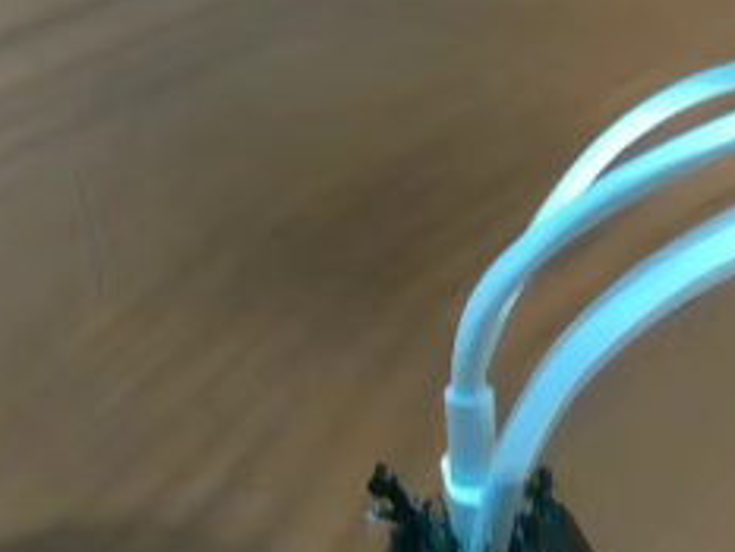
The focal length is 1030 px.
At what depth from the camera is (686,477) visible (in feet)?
1.10

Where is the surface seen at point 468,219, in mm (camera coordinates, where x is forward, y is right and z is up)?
(383, 39, 22)

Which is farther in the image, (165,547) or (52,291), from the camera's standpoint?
(52,291)

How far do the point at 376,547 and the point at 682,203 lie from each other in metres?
0.17

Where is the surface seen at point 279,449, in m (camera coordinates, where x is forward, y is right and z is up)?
(0.350, -0.028, -0.058)

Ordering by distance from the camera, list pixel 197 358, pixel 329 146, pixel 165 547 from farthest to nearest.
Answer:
pixel 329 146
pixel 197 358
pixel 165 547

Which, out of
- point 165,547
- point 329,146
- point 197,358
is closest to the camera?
point 165,547

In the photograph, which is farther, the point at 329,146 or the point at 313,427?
the point at 329,146

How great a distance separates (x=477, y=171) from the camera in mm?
392

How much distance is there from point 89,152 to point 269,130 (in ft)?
0.23

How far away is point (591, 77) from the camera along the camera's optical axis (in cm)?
40.8

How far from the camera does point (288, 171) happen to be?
39.7 centimetres

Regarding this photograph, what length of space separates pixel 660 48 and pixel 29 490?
0.954 ft

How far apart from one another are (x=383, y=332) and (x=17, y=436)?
0.13 metres

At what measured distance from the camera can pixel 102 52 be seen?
1.401ft

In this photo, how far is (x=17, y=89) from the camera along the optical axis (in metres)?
0.42

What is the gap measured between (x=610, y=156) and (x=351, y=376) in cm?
12.9

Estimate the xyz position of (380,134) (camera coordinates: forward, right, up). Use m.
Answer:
(0.402, 0.006, 0.056)

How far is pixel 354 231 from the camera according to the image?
384 millimetres

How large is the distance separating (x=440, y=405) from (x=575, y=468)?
5.0 cm

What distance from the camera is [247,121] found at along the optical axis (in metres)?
0.41

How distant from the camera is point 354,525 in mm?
338
